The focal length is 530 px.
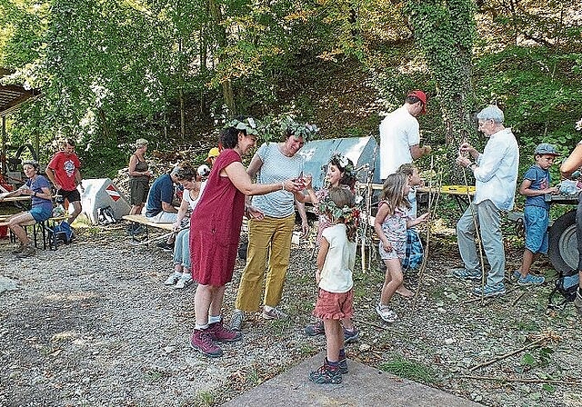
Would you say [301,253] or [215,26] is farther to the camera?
[215,26]

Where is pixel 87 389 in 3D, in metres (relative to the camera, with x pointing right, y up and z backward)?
(-1.41, -1.29, -3.69)

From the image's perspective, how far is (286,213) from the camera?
4469 mm

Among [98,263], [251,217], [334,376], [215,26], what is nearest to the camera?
[334,376]

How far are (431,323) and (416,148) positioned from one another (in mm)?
1835

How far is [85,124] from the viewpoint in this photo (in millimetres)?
14812

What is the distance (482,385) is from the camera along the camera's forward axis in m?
3.61

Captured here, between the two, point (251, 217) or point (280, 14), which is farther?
point (280, 14)

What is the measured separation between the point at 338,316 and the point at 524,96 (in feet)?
21.8

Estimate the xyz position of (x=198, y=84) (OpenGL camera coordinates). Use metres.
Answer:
(-2.81, 3.64, -16.16)

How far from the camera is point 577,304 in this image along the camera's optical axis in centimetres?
450

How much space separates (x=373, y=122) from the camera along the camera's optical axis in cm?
1432

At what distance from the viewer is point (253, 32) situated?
44.9 ft

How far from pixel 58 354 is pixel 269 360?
1.70m

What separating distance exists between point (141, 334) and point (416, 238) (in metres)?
2.92

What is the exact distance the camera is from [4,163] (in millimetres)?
12953

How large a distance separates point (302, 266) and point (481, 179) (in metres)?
2.48

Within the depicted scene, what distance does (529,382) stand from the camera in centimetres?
364

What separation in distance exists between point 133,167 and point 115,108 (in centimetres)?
610

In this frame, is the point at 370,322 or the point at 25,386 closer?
the point at 25,386

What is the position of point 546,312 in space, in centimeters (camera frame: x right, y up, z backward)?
(233, -100, -484)

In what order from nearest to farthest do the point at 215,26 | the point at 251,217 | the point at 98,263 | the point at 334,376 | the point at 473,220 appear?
1. the point at 334,376
2. the point at 251,217
3. the point at 473,220
4. the point at 98,263
5. the point at 215,26

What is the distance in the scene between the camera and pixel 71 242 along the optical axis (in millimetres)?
8336
